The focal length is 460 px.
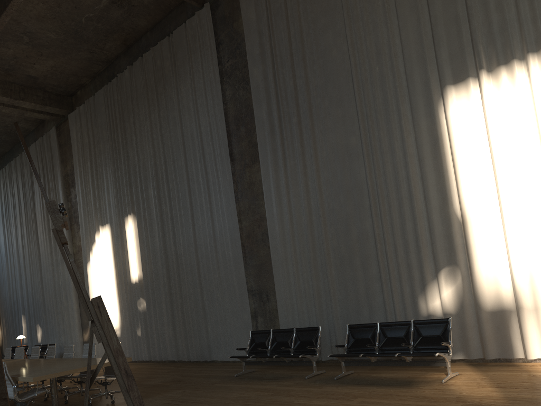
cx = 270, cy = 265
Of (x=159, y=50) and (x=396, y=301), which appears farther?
(x=159, y=50)

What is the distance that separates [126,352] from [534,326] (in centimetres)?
1139

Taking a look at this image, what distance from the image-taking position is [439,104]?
7580 mm

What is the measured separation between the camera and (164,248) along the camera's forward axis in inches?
501

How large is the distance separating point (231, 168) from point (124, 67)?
5.86 meters

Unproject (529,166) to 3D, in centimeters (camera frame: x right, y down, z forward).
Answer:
(374, -143, 671)

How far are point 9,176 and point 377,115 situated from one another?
58.4ft

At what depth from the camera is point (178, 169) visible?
40.0 feet

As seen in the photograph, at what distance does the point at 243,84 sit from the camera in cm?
1073

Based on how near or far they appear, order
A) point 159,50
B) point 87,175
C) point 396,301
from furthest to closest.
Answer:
point 87,175 → point 159,50 → point 396,301

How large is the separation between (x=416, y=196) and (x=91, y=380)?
7229 millimetres

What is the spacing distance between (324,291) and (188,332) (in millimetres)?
4491

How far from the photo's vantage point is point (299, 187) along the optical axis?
9.60 meters

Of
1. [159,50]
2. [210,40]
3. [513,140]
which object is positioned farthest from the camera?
[159,50]

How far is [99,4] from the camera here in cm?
1177

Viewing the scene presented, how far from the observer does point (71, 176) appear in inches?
656

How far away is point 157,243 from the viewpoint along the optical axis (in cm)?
1298

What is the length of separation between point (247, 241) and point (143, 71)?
6.22 metres

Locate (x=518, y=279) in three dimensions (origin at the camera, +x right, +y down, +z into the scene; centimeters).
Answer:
(363, 20, 680)

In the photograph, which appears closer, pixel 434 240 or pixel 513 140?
pixel 513 140

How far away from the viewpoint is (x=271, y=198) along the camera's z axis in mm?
10083

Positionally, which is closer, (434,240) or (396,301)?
(434,240)

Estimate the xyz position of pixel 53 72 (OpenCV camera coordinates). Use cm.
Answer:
(-684, -611, 1465)
